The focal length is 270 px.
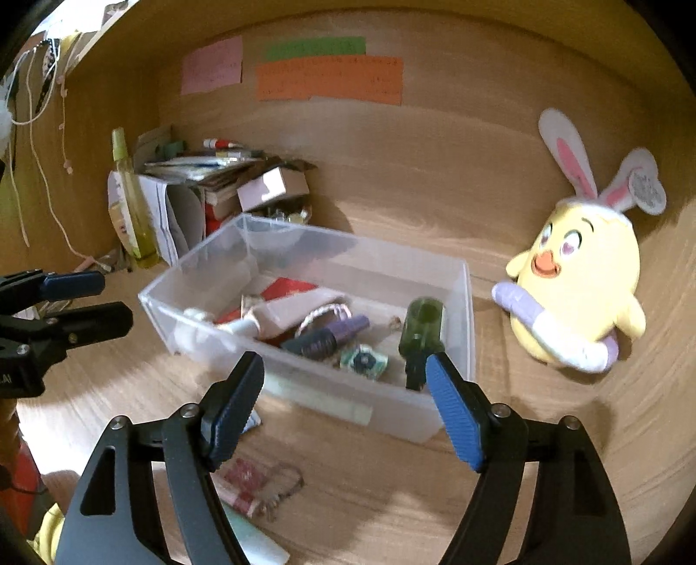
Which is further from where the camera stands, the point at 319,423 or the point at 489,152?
the point at 489,152

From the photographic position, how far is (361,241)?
0.265 m

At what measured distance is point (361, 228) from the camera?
1.233ft

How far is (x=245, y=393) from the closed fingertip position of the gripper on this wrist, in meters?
0.056

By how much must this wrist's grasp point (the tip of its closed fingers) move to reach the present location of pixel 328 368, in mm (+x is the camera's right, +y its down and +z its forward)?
(-10, 9, 19)

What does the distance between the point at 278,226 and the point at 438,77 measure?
25.7cm

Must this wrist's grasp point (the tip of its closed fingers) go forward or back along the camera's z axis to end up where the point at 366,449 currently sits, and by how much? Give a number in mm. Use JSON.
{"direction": "forward", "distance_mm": 45}

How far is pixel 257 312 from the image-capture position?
8.56 inches

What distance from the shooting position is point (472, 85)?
212mm

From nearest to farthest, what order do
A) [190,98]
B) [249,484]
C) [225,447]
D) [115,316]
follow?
[225,447] < [115,316] < [249,484] < [190,98]

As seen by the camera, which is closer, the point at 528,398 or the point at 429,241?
the point at 528,398

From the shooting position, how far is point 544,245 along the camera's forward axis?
21.3 cm

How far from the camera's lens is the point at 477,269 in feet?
1.128

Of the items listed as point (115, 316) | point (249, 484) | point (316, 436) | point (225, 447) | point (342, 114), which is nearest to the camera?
point (225, 447)

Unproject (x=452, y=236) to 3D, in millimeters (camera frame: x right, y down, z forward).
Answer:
(145, -69, 334)

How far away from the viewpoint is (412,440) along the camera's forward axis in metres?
0.179

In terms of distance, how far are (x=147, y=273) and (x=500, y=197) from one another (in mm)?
498

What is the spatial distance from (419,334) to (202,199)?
0.308 m

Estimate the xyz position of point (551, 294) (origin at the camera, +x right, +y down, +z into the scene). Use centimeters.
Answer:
(18.6, 0.5, 18.7)

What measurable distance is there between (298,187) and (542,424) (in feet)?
1.152

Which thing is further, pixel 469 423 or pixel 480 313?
pixel 480 313

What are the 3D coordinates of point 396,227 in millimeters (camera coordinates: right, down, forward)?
(73, -84, 356)

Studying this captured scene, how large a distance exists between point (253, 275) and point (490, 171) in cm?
32.0

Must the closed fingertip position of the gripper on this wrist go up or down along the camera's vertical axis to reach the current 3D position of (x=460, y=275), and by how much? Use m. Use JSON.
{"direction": "up", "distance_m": 0.049}

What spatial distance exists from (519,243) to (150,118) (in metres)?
0.673

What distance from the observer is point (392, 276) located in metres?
0.278

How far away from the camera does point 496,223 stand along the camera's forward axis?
298 mm
